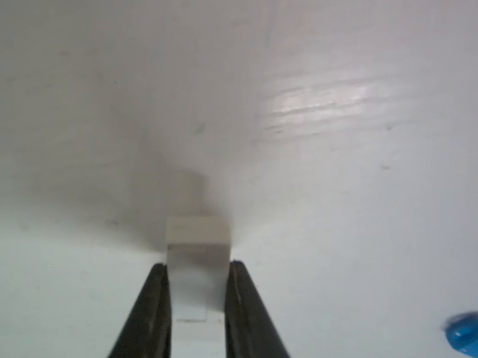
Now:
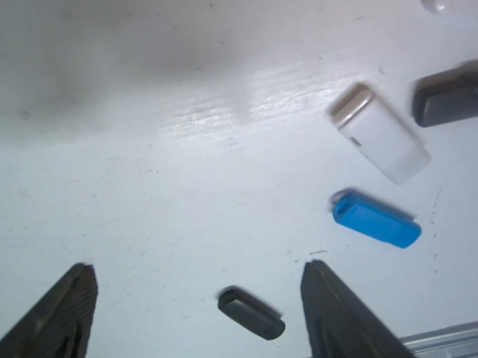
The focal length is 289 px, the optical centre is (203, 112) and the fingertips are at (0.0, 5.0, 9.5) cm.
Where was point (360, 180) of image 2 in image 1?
out of view
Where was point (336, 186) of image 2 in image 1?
[459, 309]
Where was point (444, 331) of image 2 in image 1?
out of view
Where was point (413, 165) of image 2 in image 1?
out of view
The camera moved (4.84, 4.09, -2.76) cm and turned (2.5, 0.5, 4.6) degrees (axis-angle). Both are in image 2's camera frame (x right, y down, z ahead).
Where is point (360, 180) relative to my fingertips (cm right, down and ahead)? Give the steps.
Match in image 1: out of view, so can't triangulate
Depth ≈ 15.0 cm
Right of the camera ≈ 8.2 cm
Down from the camera ≈ 3.3 cm
Offset = (right, down, depth) - fingertips = (8.2, 3.3, 15.0) - (0.0, 5.0, 9.5) = (8.2, -1.7, 5.5) cm
Between the fingers? no
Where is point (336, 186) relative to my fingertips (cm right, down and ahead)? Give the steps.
Match in image 1: (459, 309)
Lens distortion: small
Corrected for the turn = (459, 309) rotated by (-2.5, -0.5, -4.6) degrees = (478, 304)
Disparity in x = 478 - 336 = 142 px
Pixels from centre = 478 - 203 = 275 px
Depth = (focal length · move right - pixels from centre · move ahead) / disparity = (289 · 4.84 - 275 · (-2.76)) / 142 = (1398.76 - (-759)) / 142 = 2157.76 / 142 = 15.2 cm
Right of the camera ≈ 7.0 cm
Down from the camera ≈ 3.7 cm
Offset = (right, down, depth) - fingertips = (7.0, 3.7, 15.2) - (0.0, 5.0, 9.5) = (7.0, -1.3, 5.7) cm
Between the fingers? no
